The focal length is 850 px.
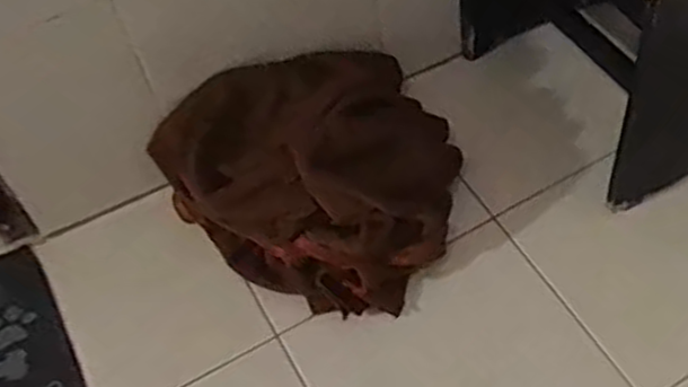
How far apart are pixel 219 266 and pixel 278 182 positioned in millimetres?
208

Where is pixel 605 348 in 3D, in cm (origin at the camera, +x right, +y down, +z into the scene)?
(37.8, 22.6, 120.6)

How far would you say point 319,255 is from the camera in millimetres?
1312

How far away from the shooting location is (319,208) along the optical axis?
130.1 centimetres

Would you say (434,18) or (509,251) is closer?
(509,251)

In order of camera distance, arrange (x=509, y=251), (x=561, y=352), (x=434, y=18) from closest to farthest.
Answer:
1. (x=561, y=352)
2. (x=509, y=251)
3. (x=434, y=18)

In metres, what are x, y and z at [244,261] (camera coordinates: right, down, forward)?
(-0.155, 0.108, 1.433)

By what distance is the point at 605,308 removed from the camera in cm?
123.6

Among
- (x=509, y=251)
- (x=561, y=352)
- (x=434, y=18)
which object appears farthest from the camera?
(x=434, y=18)

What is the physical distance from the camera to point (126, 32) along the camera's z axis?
4.514 feet

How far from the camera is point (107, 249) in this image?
145.9 cm

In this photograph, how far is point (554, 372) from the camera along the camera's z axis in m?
1.219

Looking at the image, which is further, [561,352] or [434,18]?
[434,18]

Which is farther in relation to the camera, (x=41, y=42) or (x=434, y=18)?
(x=434, y=18)

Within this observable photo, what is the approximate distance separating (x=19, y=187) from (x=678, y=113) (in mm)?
1038

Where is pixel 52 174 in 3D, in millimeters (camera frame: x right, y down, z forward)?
(-471, -34, 1510)

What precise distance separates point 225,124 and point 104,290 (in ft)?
1.042

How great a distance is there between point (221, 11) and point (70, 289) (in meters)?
0.493

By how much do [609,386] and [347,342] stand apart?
389 millimetres

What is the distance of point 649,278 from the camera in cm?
122.4

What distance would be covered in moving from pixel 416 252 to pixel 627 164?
0.354 meters

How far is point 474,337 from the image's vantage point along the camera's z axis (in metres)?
1.280

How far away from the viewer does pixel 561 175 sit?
55.70 inches
